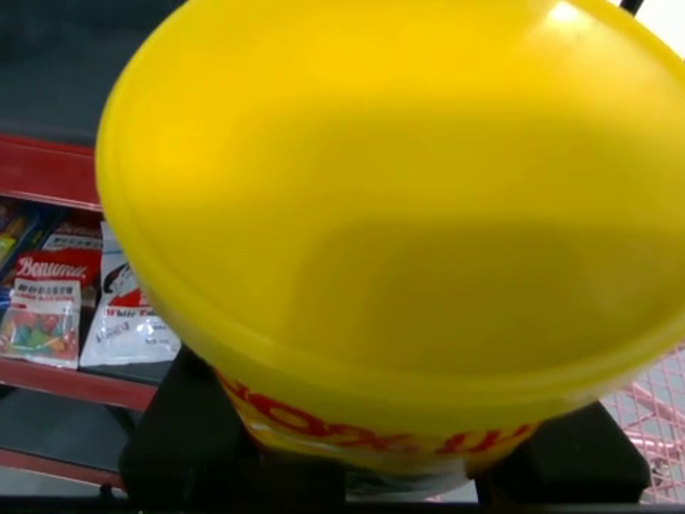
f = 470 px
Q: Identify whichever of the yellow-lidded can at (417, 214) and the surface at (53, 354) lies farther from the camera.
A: the surface at (53, 354)
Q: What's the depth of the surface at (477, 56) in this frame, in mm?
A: approx. 67 mm
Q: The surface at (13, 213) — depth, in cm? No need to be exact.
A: approx. 72 cm
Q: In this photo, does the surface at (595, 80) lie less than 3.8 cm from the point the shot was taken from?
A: nope
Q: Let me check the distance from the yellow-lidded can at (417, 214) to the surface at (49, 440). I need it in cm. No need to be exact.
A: approx. 113 cm
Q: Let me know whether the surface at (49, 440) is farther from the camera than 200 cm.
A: nope
